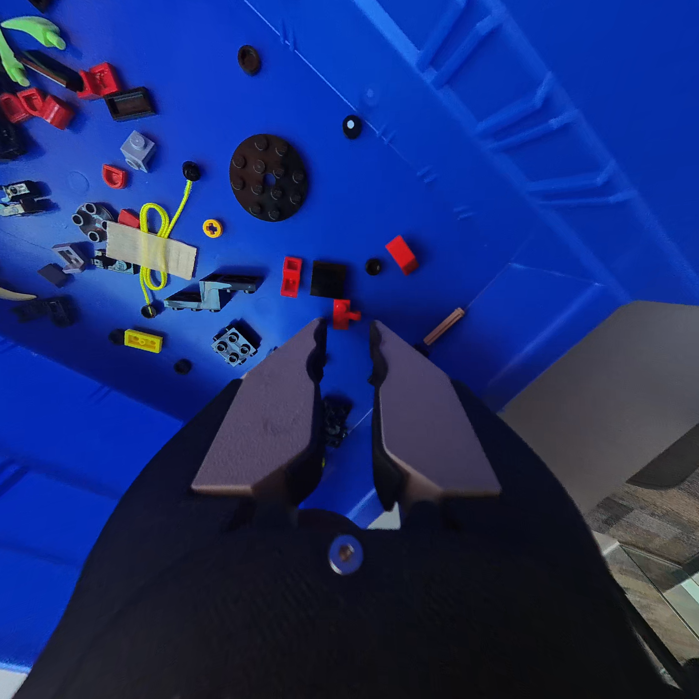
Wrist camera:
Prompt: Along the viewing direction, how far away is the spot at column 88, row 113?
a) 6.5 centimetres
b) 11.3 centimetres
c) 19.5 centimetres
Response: b

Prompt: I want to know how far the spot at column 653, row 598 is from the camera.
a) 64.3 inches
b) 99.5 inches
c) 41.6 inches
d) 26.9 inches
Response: a

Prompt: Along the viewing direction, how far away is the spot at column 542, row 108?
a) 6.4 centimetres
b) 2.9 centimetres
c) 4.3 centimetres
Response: a

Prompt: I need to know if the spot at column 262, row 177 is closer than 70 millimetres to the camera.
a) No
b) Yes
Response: a

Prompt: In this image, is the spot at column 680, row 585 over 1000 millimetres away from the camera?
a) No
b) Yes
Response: b

